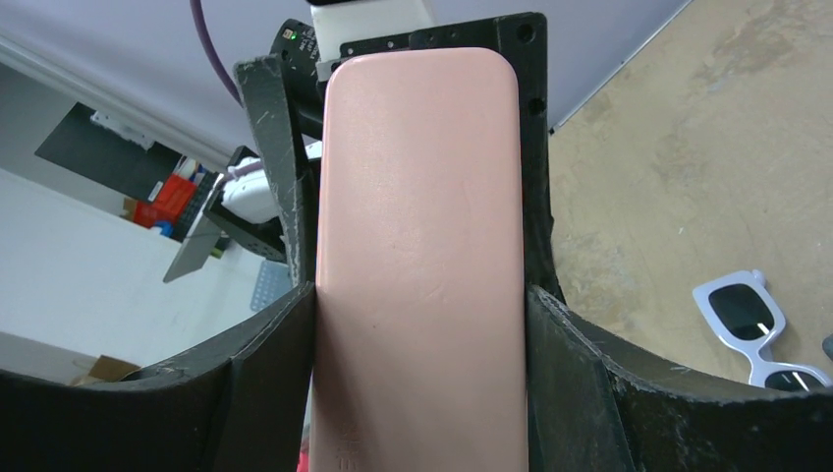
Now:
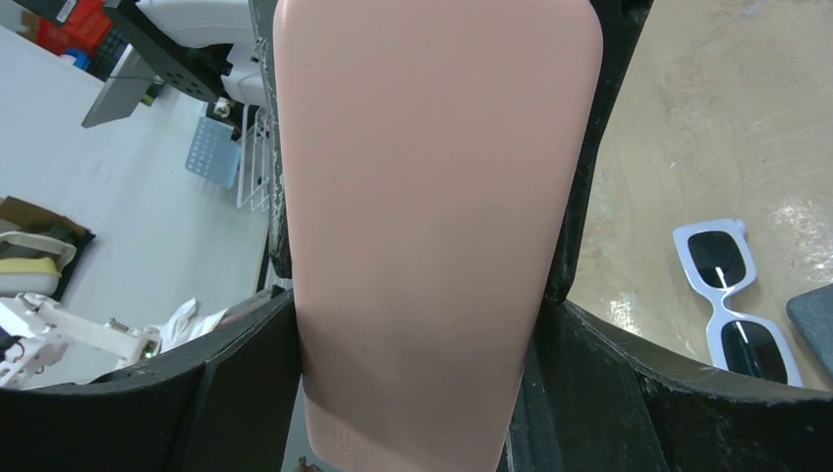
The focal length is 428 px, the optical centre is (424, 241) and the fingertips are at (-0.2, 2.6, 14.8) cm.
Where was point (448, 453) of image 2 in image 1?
out of view
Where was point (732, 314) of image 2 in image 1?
[772, 365]
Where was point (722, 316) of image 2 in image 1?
[762, 368]
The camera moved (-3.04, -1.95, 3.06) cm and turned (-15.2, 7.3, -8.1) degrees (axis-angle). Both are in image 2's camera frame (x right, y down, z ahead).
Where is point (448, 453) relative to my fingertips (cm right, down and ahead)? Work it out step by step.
Same point in image 1: out of view, so can't triangulate
Depth ≈ 13.3 cm
Right of the camera = (x − centre x) × depth / focal length = (448 − 424) × 13.3 / 428 = 0.7 cm
Down from the camera = (y − centre y) × depth / focal length = (453 − 241) × 13.3 / 428 = 6.6 cm
Offset = (right, down, depth) − fingertips = (0.7, 6.6, 13.3) − (-0.2, 2.6, 14.8) = (0.9, 4.0, -1.5) cm
Between the fingers? maybe
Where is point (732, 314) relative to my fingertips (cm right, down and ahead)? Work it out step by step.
Same point in image 1: (772, 365)
Lens distortion: small
Corrected for the turn = (772, 365) rotated by (15.2, -7.3, 8.1) degrees = (665, 281)
Disparity in x = 665 − 732 = -67 px
Pixels from centre = 665 − 424 = 241 px
Depth = (focal length × move right − pixels from centre × move ahead) / disparity = (428 × (-3.04) − 241 × 3.06) / (-67) = (-1301.12 − 737.46) / (-67) = -2038.58 / (-67) = 30.4 cm
Right of the camera ≈ 22.2 cm
Down from the camera ≈ 5.2 cm
Offset = (right, down, depth) − fingertips = (22.2, 5.2, 30.4) − (-0.2, 2.6, 14.8) = (22.4, 2.6, 15.6) cm
Between the fingers? no
